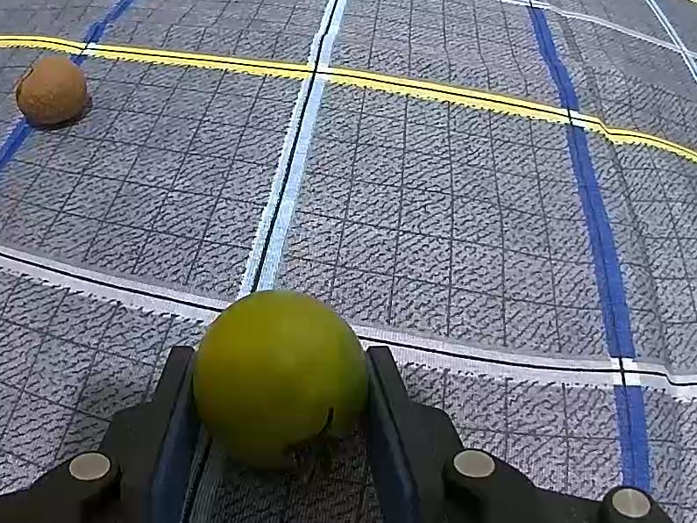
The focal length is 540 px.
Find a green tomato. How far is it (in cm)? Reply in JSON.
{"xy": [280, 376], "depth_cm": 9.4}
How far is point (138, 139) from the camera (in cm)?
18.4
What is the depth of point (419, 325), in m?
0.137
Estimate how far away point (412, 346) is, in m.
0.133
